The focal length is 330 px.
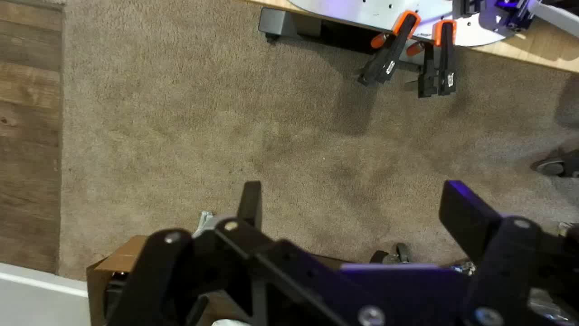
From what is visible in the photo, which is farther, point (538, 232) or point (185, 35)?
point (185, 35)

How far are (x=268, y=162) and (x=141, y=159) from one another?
1.549ft

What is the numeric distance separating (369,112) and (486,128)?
0.385 meters

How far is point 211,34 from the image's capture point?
1088 millimetres

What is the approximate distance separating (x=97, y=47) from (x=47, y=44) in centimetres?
19.1

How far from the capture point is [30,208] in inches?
51.63

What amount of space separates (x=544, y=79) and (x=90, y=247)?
1739 millimetres

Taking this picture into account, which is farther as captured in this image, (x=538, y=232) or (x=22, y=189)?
(x=22, y=189)

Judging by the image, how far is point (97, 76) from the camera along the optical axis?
115.6 cm

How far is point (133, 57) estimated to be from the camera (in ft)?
3.701

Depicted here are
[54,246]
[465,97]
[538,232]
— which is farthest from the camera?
[54,246]

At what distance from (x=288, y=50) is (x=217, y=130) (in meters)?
0.365

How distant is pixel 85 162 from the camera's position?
1242mm

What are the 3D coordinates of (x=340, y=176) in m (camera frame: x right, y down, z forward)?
(0.172, 0.044, 1.172)

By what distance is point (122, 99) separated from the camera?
116.7cm

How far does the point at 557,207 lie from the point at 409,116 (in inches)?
24.43

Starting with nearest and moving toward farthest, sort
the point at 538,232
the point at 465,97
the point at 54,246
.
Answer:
the point at 538,232 < the point at 465,97 < the point at 54,246

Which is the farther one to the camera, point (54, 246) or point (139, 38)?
point (54, 246)

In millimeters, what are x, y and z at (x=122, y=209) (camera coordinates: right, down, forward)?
(-651, 175, 1276)

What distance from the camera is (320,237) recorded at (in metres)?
1.238

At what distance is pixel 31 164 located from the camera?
4.157ft

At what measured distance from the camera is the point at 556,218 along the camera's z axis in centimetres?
116.7

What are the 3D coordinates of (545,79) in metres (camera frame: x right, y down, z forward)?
(0.798, -0.266, 1.046)
